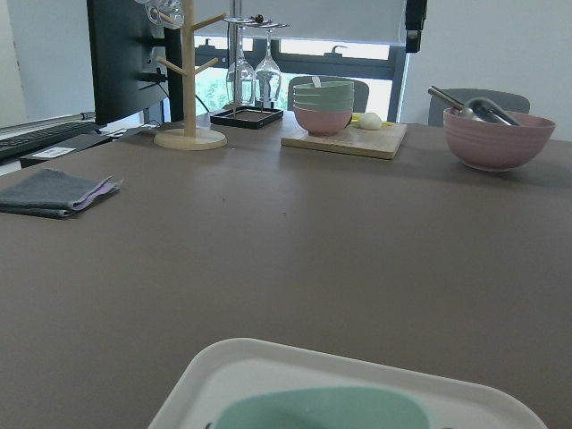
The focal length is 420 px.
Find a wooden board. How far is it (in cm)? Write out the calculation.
Location: (380, 143)
Endpoints: (281, 141), (400, 141)
Span in the image = 400 − 281 = 119 px
Actual span ≈ 25.9 cm
Depth = focal length × actual span / span in the image = 420 × 25.9 / 119 = 91.4 cm
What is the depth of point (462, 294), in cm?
38.3
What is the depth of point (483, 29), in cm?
190.7
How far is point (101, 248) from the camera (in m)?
0.425
